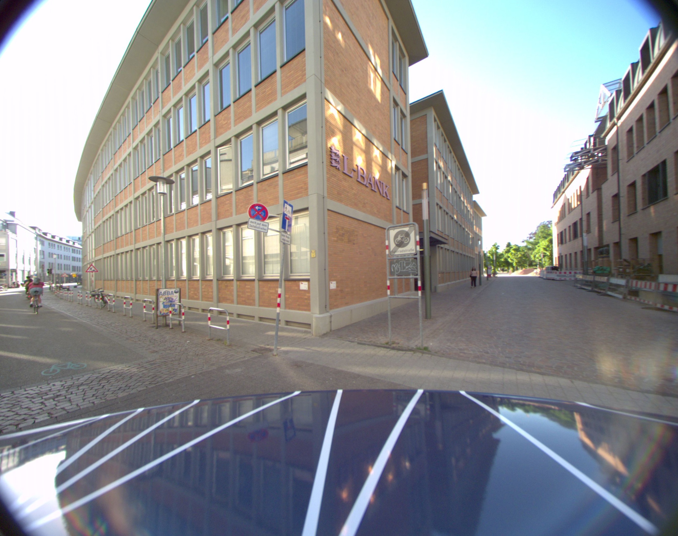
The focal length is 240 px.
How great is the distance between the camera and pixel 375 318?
859 centimetres

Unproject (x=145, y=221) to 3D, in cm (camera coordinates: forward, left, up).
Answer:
(1369, 1121, 284)

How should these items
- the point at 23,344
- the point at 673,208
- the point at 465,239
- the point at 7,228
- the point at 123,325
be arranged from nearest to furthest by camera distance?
the point at 23,344, the point at 123,325, the point at 673,208, the point at 465,239, the point at 7,228

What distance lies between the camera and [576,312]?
29.0 ft

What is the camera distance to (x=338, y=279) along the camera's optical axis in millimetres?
7185

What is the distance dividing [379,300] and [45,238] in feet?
385

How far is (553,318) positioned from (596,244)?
78.2 feet

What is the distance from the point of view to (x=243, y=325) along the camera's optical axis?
812 cm

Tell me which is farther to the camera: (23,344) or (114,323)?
(114,323)

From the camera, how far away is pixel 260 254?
7.86 meters

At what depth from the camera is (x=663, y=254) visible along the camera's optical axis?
13042 millimetres

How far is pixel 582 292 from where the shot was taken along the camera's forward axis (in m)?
14.9

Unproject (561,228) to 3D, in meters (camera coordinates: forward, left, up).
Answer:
(37.77, -35.09, 6.64)

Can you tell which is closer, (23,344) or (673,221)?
(23,344)

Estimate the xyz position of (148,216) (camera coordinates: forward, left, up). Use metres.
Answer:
(13.69, 11.05, 3.10)

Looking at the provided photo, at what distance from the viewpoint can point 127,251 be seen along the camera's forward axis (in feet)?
53.0

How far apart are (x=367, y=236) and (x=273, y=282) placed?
12.0 ft

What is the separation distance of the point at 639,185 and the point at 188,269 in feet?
88.4

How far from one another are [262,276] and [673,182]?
20.6m

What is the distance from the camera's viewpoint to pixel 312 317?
6352 mm

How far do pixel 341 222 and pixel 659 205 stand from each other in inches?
745

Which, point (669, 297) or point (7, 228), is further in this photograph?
point (7, 228)

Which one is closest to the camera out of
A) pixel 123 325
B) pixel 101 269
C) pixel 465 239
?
pixel 123 325
